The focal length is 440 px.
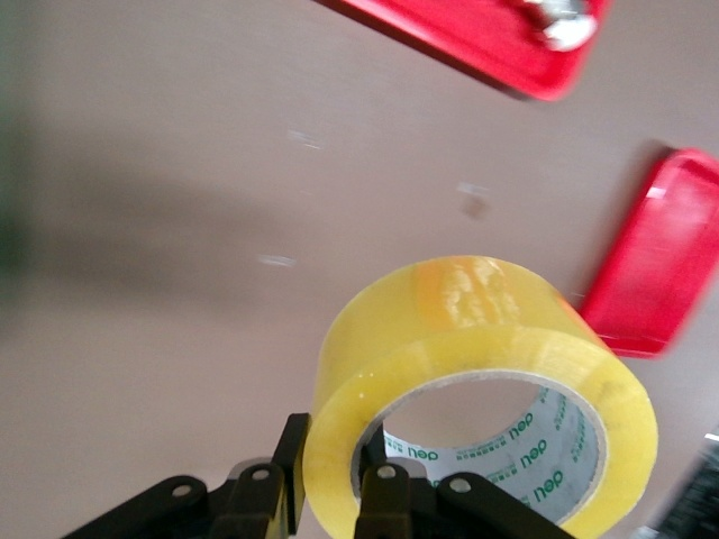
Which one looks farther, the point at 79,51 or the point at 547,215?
the point at 547,215

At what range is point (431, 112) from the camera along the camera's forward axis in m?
0.462

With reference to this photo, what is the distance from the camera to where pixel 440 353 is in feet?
0.390

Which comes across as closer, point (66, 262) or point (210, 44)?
point (210, 44)

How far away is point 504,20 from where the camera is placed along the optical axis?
450 mm

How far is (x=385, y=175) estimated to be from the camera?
472mm

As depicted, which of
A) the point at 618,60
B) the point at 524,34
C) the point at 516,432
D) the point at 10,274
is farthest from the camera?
the point at 618,60

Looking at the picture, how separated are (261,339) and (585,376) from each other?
1.367 ft

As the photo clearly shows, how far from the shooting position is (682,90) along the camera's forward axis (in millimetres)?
590

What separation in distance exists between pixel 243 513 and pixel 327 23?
0.400 metres

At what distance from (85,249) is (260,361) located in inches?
8.43

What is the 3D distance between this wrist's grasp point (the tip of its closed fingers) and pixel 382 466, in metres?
0.049

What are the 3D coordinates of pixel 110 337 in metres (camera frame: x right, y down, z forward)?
(-0.248, 0.062, 0.425)

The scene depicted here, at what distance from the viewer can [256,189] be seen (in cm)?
42.2

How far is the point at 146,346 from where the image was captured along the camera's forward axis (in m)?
0.443

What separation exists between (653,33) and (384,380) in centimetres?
63.1

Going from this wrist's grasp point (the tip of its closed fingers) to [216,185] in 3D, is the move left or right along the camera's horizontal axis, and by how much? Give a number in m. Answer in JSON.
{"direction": "left", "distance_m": 0.127}

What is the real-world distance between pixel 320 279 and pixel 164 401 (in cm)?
21.8

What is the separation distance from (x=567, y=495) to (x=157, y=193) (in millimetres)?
381

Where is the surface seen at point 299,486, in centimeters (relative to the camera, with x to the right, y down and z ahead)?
(-2.0, 6.8, 13.8)

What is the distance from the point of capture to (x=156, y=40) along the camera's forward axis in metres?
0.342

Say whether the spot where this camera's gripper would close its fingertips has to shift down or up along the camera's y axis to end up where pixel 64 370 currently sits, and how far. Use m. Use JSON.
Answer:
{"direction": "down", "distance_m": 0.031}

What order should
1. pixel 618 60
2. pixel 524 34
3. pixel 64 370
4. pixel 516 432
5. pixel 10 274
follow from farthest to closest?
pixel 618 60
pixel 524 34
pixel 64 370
pixel 10 274
pixel 516 432

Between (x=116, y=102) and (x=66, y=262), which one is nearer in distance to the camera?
(x=116, y=102)

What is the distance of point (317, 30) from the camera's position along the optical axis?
1.263 feet

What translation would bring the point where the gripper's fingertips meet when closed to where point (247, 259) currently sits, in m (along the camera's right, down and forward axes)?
(-0.108, -0.077, 0.284)

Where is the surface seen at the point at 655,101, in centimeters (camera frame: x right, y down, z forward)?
(39.4, -23.3, 58.1)
